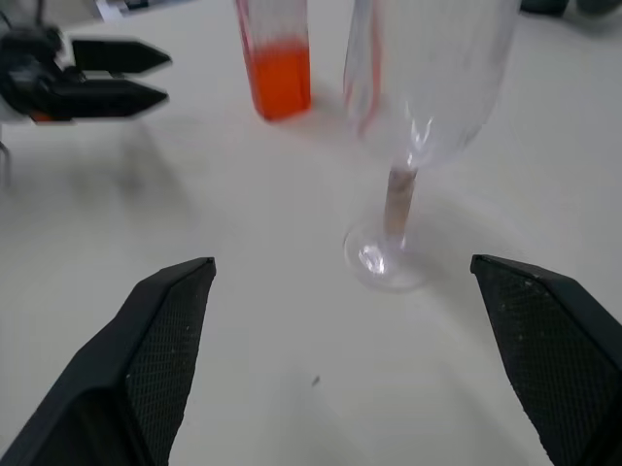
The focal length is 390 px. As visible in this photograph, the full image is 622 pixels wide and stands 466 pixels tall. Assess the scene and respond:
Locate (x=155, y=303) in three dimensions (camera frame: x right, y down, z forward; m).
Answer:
(-0.028, 0.013, 0.070)

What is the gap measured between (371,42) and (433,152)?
0.06 metres

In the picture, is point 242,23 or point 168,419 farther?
point 242,23

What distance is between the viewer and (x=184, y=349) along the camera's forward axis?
79mm

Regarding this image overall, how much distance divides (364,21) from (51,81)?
0.727ft

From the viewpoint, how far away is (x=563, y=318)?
0.07m

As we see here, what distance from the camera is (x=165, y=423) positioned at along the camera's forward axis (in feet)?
0.22

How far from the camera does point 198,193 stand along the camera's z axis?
12.25 inches

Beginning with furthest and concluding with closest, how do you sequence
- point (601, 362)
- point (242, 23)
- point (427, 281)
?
point (242, 23), point (427, 281), point (601, 362)

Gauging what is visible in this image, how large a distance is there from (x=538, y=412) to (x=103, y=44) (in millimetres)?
363

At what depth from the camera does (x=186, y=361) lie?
0.08 m

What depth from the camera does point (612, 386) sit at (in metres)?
0.06

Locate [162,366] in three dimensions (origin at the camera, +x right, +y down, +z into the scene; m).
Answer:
(-0.026, 0.024, 0.068)

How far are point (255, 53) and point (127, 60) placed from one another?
10.7cm

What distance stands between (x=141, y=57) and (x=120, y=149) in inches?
3.38

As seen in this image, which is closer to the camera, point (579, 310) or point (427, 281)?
point (579, 310)

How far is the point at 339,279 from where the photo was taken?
24.9 cm

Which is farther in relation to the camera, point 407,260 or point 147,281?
point 407,260

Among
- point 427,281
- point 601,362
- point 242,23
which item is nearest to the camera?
point 601,362

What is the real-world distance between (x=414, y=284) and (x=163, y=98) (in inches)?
8.60

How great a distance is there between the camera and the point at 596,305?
0.07m

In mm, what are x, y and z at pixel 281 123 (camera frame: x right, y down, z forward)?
(-24, -106, 373)

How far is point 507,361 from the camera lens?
0.284 ft
